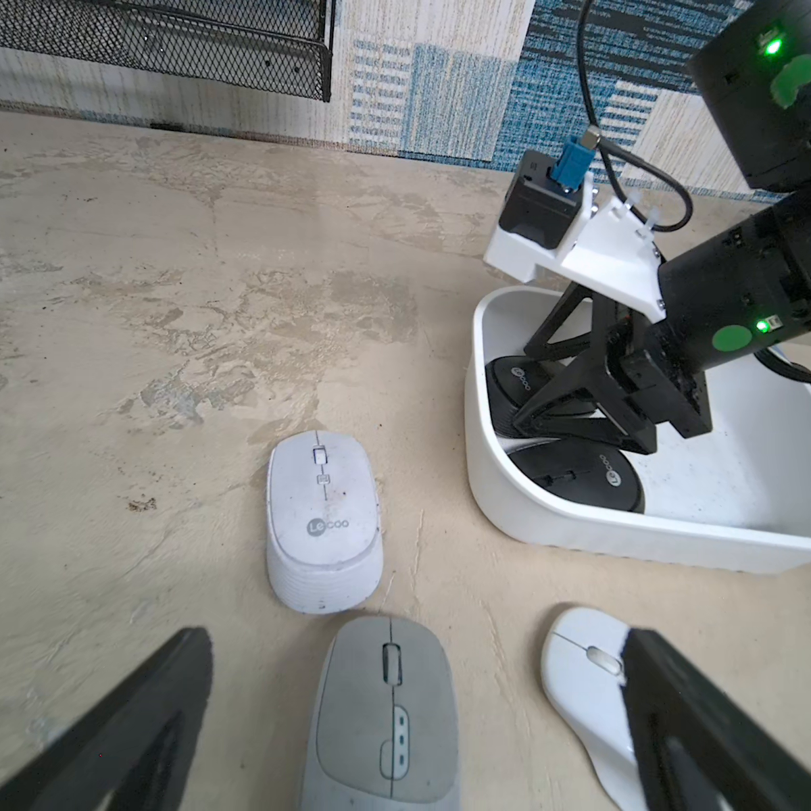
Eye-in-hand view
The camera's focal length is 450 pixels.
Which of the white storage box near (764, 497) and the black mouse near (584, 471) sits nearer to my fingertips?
The black mouse

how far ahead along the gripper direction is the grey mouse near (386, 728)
0.038 metres

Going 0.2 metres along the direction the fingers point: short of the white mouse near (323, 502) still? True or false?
False

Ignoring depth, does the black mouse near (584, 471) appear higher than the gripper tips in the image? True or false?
True

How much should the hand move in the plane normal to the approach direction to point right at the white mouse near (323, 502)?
Left: 0.050 metres; down: 0.060 metres

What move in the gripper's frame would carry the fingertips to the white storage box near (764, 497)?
Right: 0.241 metres; down: 0.117 metres; forward: 0.191 metres

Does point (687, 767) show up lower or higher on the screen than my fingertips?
Lower

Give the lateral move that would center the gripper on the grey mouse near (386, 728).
Left: 0.014 metres

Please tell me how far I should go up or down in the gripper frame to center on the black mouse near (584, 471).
Down: 0.069 metres

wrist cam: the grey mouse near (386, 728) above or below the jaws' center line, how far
Down: 0.096 metres

